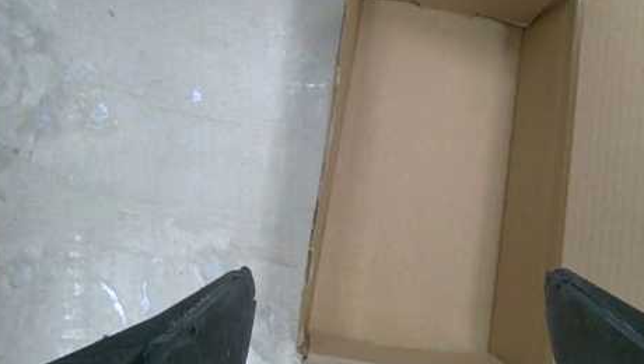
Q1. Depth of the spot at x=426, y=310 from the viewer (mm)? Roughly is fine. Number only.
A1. 289

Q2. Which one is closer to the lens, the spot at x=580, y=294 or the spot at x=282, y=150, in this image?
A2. spot at x=580, y=294

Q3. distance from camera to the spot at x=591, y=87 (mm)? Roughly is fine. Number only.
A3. 251

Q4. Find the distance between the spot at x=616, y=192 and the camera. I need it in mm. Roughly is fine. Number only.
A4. 237

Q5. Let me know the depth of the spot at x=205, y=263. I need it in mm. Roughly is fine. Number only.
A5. 289

